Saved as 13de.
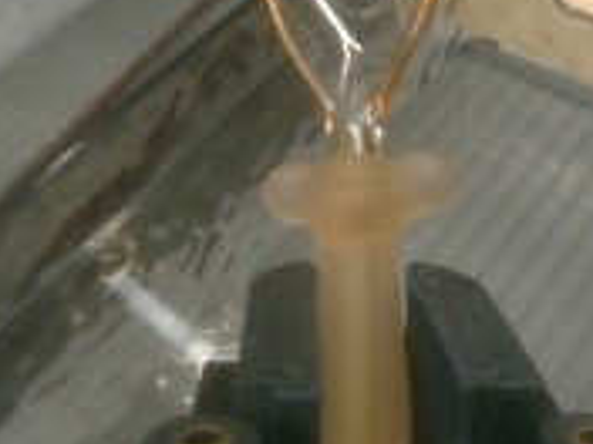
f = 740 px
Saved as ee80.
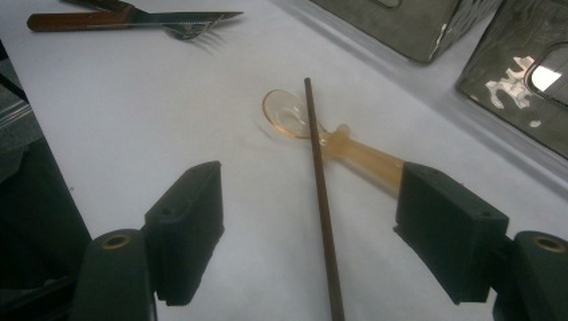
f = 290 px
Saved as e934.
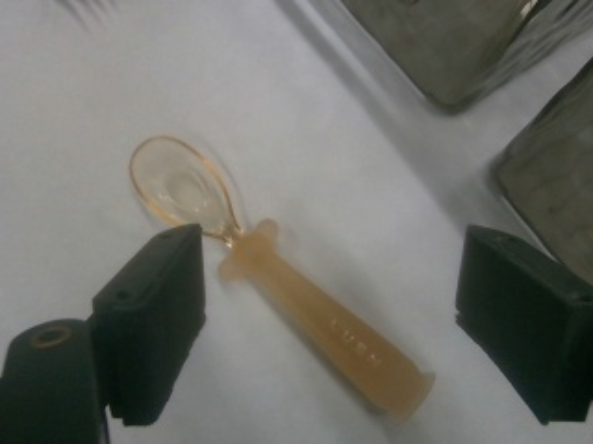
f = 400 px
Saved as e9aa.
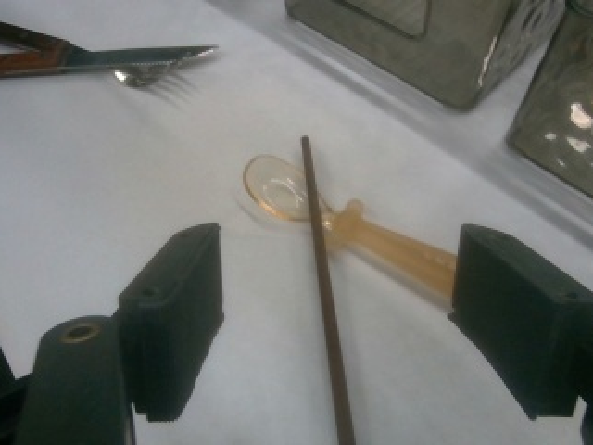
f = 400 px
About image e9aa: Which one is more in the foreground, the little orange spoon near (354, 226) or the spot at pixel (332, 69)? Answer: Closer: the little orange spoon near (354, 226)
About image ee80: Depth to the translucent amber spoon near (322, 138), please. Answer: It's 194 mm away.
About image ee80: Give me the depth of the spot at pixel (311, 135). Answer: Looks like 194 mm.
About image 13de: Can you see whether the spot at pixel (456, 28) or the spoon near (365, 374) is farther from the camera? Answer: It's the spot at pixel (456, 28).
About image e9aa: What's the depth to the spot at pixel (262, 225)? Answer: Estimated at 200 mm.
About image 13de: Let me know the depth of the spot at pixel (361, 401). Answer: The depth is 85 mm.
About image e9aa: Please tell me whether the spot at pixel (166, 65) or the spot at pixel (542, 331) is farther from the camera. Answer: the spot at pixel (166, 65)
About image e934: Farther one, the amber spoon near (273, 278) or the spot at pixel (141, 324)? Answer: The amber spoon near (273, 278).
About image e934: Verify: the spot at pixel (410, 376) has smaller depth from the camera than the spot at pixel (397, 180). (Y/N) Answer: Y
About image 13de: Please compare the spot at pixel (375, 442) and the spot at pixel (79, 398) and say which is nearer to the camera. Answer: The spot at pixel (375, 442) is the nearer one.
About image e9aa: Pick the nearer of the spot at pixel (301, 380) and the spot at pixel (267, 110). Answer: Closer: the spot at pixel (301, 380)
